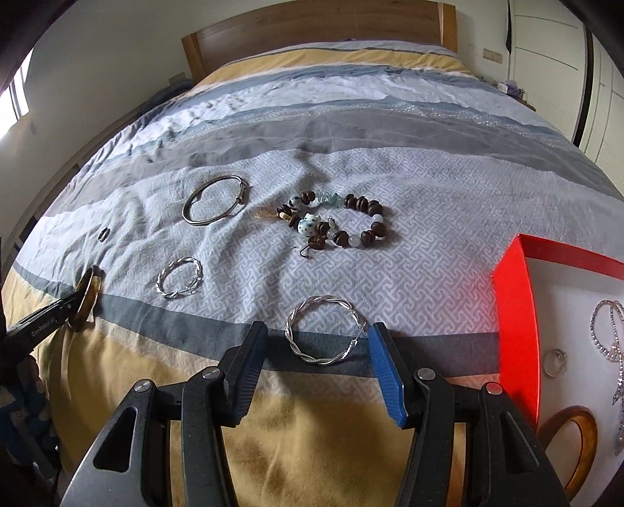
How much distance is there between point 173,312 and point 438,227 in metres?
0.188

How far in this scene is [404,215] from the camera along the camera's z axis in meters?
0.158

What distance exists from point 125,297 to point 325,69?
0.974 meters

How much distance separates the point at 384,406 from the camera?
0.306 ft

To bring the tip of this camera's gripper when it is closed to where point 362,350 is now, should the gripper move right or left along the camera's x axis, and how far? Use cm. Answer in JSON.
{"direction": "right", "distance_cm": 2.1}

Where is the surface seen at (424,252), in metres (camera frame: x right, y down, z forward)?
(0.066, -0.008, 0.138)

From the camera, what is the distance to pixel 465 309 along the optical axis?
0.112 m

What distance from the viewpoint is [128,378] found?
0.354 feet

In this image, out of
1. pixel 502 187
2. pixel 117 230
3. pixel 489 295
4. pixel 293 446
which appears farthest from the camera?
pixel 117 230

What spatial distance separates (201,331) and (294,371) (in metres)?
0.062

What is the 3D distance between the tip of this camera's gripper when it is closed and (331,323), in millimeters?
11

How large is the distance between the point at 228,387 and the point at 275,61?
134.7 cm

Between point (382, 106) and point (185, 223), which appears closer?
point (185, 223)

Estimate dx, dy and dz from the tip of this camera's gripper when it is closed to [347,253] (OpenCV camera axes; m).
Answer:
(0.017, -0.044, 0.018)

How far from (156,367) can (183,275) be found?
7.0cm

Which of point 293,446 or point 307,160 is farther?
point 307,160

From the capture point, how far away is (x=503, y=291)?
0.336 feet

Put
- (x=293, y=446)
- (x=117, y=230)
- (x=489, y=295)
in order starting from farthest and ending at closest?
(x=117, y=230) > (x=489, y=295) > (x=293, y=446)

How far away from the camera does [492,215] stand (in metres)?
0.146

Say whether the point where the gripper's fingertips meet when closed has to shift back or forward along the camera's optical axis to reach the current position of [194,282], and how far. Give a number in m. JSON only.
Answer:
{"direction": "forward", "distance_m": 0.023}

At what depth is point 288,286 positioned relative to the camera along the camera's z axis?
14.1 centimetres

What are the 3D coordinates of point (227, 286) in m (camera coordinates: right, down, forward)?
(-0.057, 0.013, 0.147)

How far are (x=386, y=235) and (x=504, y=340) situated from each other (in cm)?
9.8

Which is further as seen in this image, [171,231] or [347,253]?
[171,231]

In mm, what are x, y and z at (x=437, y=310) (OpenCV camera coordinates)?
(64, 24, 115)

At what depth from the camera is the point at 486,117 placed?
0.294 metres

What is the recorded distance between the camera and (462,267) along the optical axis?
127mm
